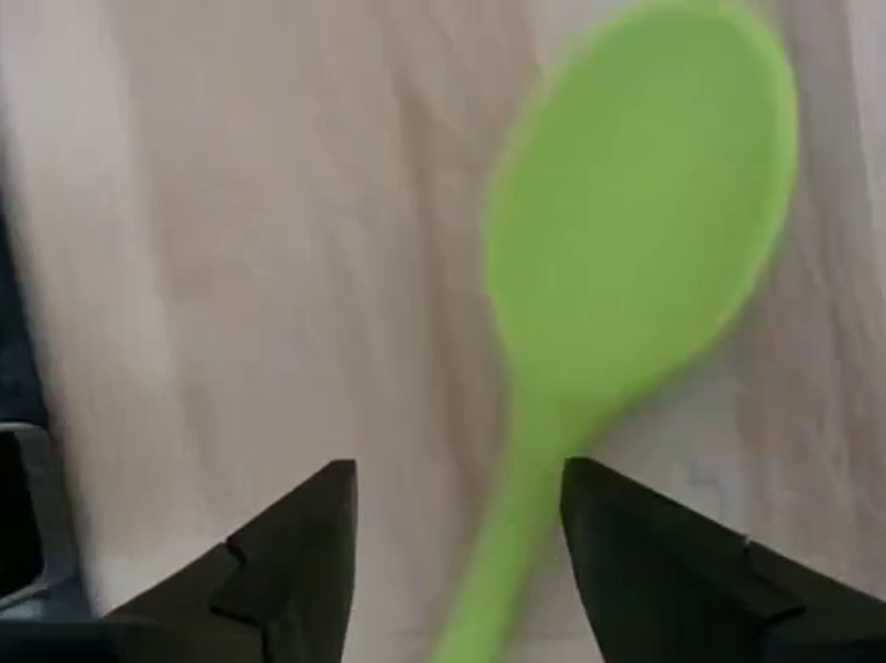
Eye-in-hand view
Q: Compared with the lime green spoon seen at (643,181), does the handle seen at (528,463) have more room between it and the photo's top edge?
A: yes
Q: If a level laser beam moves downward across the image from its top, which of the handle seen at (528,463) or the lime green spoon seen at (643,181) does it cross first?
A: the lime green spoon
